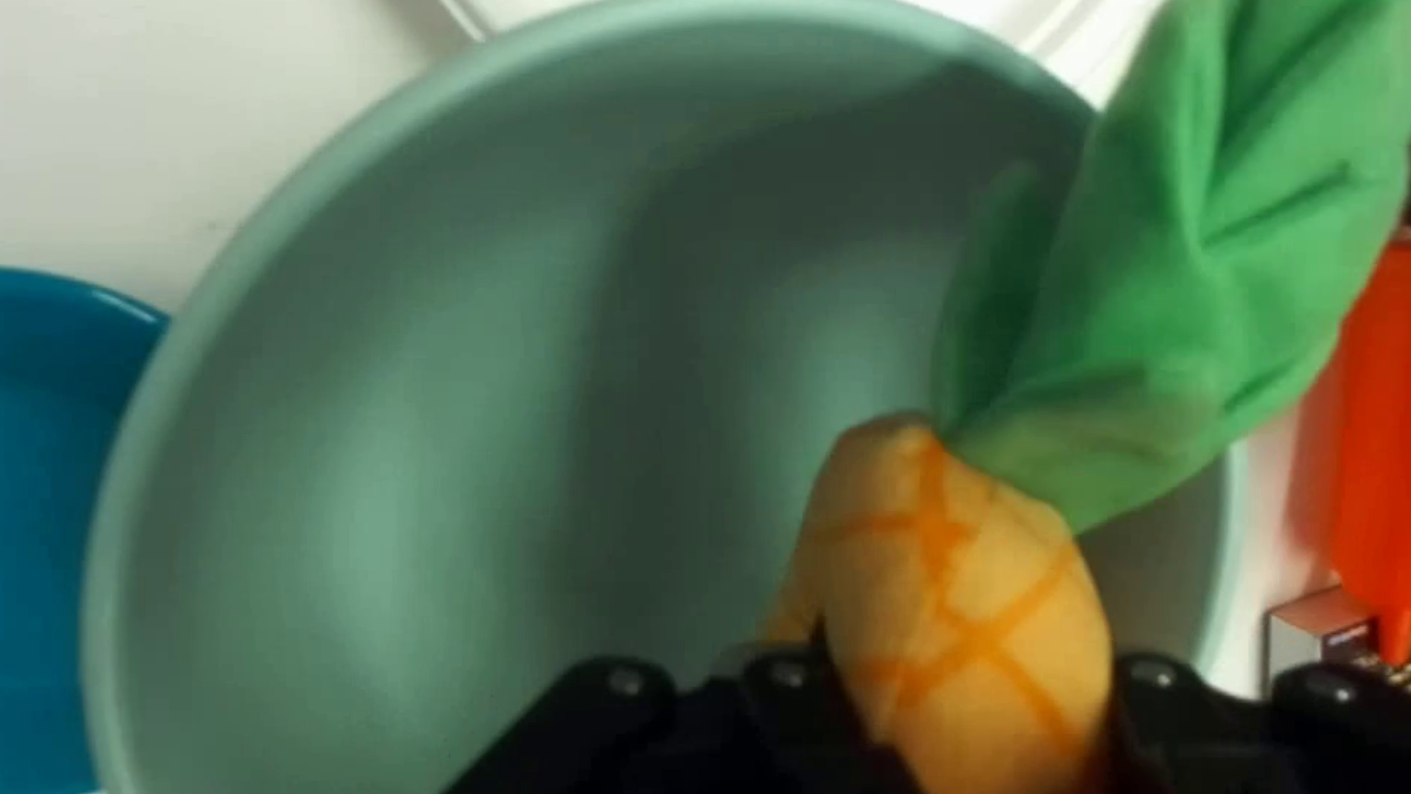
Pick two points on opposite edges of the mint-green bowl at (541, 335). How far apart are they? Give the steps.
Physical size ≈ 14.5 cm
Opposite edges: (93, 740), (985, 37)
Apparent size = √((985 − 93)² + (740 − 37)²) = 1136 px
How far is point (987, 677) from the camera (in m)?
0.119
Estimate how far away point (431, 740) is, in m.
0.194
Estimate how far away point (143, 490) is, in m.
0.128
